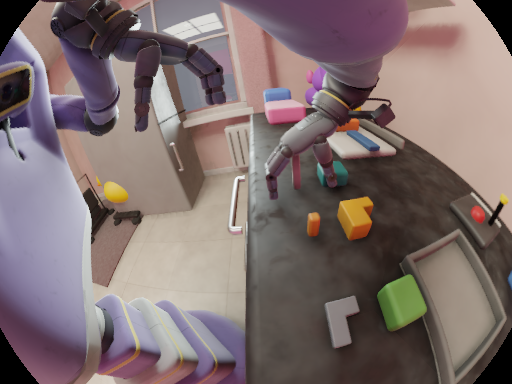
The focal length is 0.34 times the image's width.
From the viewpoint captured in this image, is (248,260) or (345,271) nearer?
(345,271)

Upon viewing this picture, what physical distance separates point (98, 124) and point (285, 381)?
0.50 meters

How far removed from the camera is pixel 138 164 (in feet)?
4.44

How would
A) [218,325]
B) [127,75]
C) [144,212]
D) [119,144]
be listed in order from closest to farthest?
[218,325] < [127,75] < [119,144] < [144,212]

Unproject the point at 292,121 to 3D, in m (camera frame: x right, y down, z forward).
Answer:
(0.150, -0.291, 0.669)

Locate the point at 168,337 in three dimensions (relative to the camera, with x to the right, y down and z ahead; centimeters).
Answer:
(-22.9, 38.1, 30.3)

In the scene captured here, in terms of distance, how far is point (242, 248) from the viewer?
1240 mm

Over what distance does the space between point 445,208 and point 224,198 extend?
1736 millimetres

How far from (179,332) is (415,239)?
0.65m

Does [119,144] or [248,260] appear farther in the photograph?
[119,144]

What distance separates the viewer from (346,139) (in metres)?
0.42

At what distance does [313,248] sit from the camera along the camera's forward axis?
205mm

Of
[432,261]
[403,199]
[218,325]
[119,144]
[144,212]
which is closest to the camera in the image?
[432,261]

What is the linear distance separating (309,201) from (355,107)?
0.543 feet

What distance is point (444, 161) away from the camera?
0.47 meters

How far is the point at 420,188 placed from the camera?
9.70 inches

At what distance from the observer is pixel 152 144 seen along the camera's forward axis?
49.37 inches

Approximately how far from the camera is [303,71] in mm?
1510

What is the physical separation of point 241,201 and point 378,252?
5.095 ft

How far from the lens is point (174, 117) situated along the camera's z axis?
1437mm

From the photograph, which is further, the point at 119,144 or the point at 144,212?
the point at 144,212

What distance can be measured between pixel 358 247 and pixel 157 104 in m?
1.54

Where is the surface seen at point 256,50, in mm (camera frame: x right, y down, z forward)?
(5, -1305, 1241)
